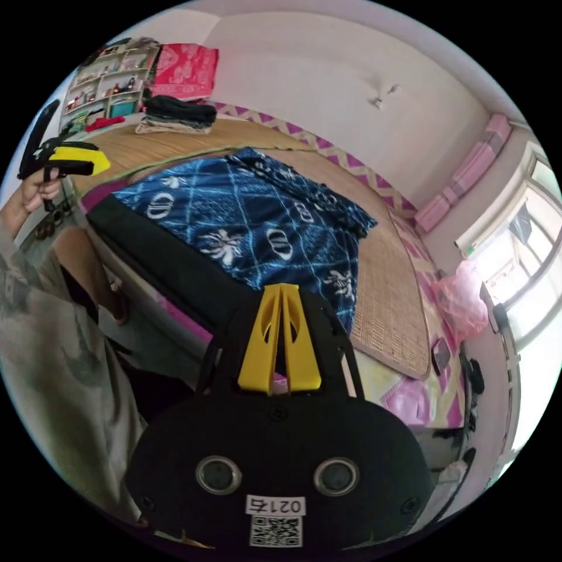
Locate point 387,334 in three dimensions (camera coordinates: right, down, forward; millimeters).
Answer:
(233, 101, 317)

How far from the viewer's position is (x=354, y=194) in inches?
33.52

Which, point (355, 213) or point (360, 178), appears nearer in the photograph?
point (355, 213)

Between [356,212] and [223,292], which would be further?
[356,212]

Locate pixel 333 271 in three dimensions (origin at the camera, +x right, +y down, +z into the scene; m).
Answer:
(0.107, -0.037, 0.336)

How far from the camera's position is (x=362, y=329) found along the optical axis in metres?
0.294

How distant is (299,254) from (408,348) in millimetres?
348

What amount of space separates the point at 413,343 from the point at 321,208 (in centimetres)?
46.9

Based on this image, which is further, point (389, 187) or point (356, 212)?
point (389, 187)

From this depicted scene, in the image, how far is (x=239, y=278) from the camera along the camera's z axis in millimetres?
244

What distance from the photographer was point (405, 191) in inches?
52.09

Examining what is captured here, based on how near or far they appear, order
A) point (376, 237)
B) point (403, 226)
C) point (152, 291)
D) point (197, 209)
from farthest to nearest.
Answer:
point (403, 226) → point (376, 237) → point (197, 209) → point (152, 291)

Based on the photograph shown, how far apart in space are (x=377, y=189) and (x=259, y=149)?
1445 mm

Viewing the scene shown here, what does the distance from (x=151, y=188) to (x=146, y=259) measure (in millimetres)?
196

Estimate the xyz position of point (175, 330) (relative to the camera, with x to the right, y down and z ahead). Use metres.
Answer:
(-0.144, 0.055, 0.191)

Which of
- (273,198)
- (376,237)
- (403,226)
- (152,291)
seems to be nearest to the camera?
(152,291)

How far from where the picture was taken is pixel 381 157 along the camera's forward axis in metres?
1.203

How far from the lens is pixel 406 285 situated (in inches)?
19.32

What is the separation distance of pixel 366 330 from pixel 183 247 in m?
0.359

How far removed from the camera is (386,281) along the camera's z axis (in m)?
0.433

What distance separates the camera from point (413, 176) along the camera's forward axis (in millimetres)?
1183

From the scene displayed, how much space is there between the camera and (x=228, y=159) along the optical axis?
0.426 metres

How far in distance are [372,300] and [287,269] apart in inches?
8.60
